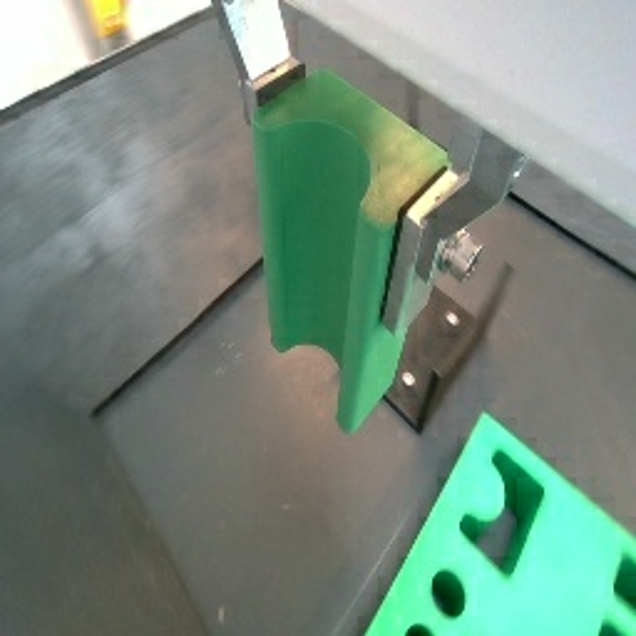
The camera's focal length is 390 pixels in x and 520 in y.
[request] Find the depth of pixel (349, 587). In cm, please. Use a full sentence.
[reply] Pixel (349, 587) lies at roughly 29.5 cm from the camera.
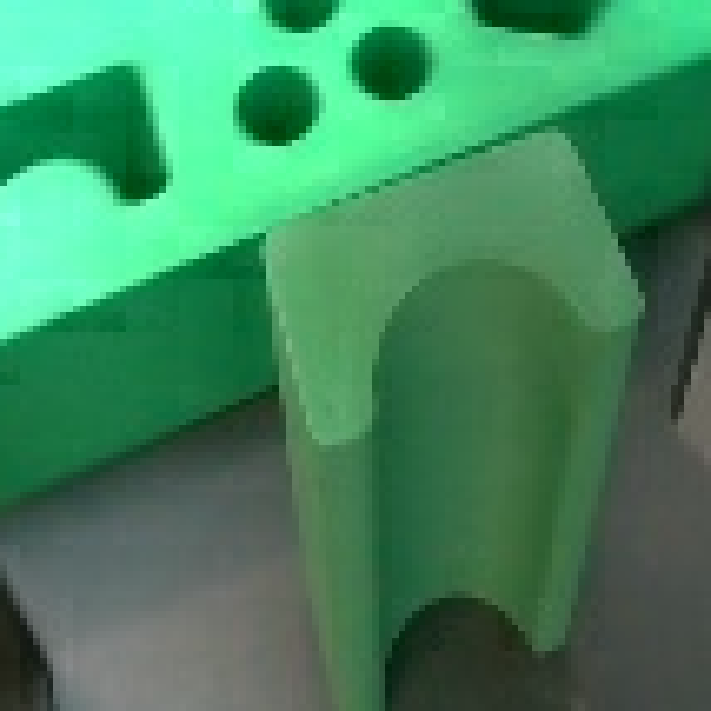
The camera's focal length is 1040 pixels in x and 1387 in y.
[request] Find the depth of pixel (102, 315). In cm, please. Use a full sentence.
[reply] Pixel (102, 315) lies at roughly 24.7 cm from the camera.
